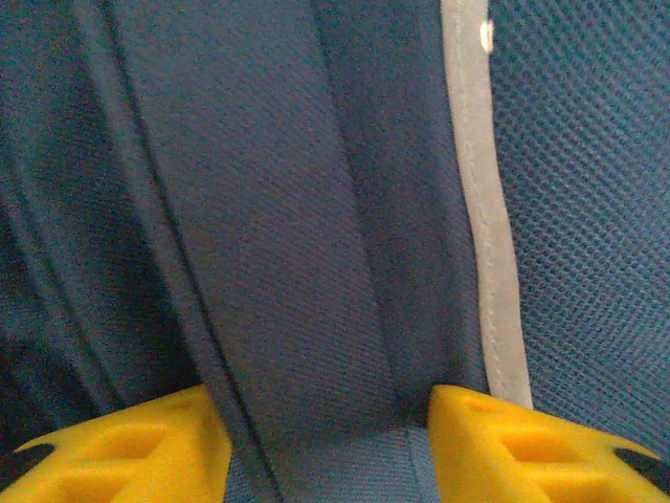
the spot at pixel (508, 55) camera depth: 6.2 centimeters
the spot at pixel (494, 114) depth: 6.6 centimeters
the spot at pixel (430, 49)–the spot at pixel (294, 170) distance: 2.9 centimeters
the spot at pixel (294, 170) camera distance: 6.5 centimeters
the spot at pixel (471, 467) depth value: 6.9 centimeters
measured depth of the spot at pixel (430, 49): 6.4 centimeters
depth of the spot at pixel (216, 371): 7.1 centimeters
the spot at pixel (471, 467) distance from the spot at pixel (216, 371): 4.6 centimeters
